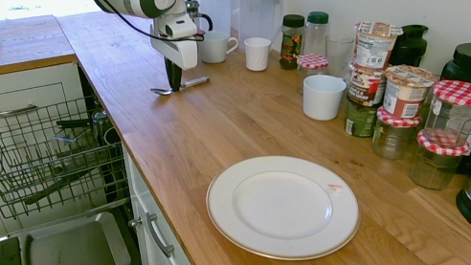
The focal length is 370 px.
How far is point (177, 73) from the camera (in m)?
0.978
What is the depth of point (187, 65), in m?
0.899
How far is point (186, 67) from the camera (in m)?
0.900
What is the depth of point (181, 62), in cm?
90.1
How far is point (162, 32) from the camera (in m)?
0.895
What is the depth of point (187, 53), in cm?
88.5
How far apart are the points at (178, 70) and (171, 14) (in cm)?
15.0
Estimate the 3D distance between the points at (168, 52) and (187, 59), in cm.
9.0
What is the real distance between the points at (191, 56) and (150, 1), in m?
0.168
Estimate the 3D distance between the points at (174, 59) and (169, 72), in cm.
8.4
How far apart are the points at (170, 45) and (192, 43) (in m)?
0.076
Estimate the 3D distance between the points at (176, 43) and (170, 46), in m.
0.062
